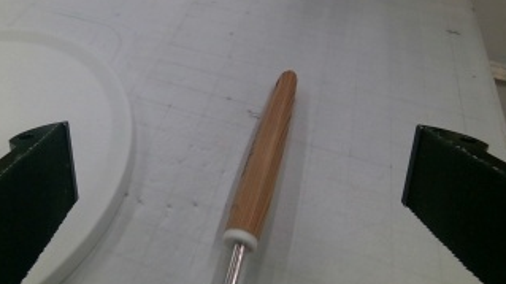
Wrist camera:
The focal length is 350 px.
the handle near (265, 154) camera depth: 18.4 cm.
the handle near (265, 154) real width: 1.6 cm.
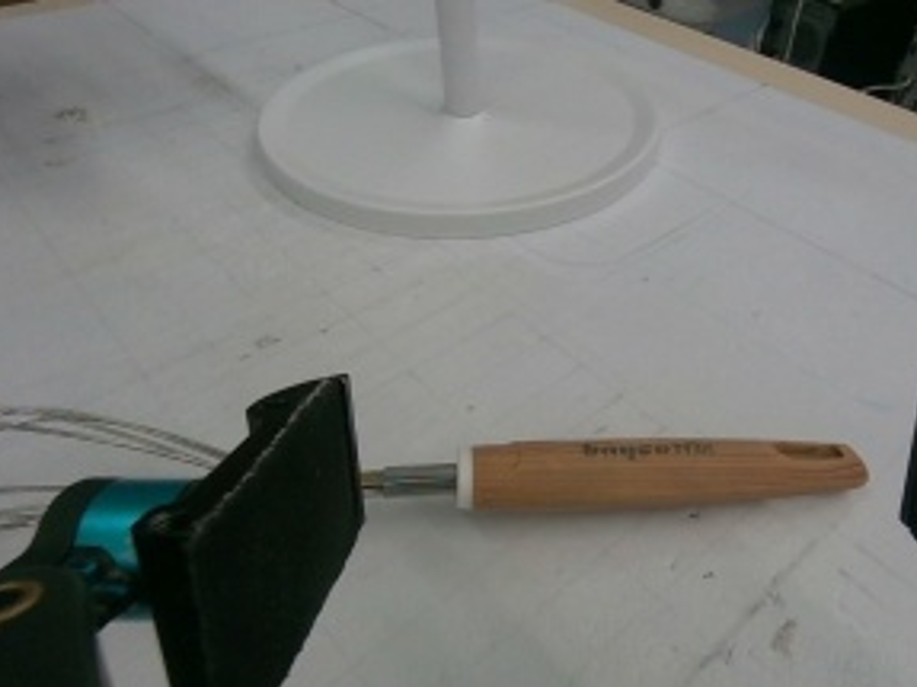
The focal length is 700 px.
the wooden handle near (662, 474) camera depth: 19.3 cm.
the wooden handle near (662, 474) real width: 1.9 cm.
